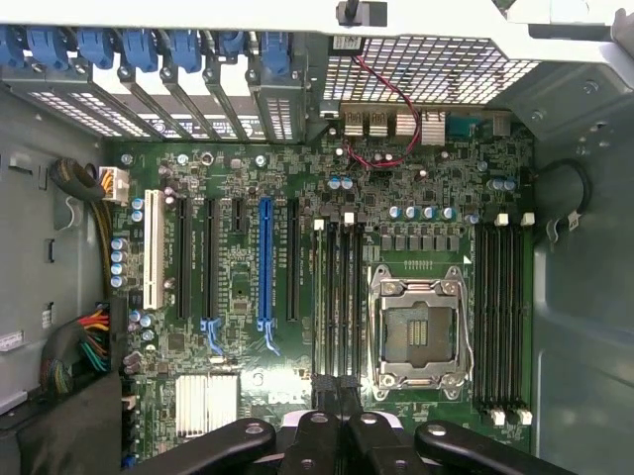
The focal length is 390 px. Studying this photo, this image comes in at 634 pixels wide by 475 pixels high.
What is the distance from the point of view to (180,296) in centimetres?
28.7

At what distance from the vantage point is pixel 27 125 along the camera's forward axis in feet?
0.70

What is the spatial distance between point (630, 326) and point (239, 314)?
0.816 feet

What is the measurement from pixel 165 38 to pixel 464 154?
22.4 centimetres

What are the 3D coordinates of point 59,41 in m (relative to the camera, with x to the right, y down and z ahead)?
(-0.116, -0.091, 0.175)

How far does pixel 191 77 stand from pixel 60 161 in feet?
0.35

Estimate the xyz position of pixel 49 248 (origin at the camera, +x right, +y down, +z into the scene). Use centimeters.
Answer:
(-16.1, 0.4, 23.3)

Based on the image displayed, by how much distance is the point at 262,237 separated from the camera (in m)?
0.29

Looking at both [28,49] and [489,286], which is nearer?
[28,49]

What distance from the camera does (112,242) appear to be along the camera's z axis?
0.935ft

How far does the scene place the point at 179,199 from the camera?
28.5cm

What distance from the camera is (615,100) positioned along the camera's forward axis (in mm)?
186

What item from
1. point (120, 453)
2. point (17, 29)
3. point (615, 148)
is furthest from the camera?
point (120, 453)

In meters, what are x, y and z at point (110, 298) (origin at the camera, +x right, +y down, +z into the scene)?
(-0.155, 0.042, 0.292)

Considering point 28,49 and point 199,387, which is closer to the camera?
point 28,49

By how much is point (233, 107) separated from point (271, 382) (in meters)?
0.20

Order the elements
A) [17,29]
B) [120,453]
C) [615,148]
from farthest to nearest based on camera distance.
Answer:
[120,453]
[615,148]
[17,29]

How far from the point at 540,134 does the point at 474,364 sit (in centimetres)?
17.4

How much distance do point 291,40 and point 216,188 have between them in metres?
0.14

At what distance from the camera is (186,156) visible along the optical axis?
29.5 centimetres

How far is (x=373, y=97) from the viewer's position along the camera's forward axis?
0.845ft

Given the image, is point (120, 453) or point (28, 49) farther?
point (120, 453)

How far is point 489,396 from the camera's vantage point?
299 mm
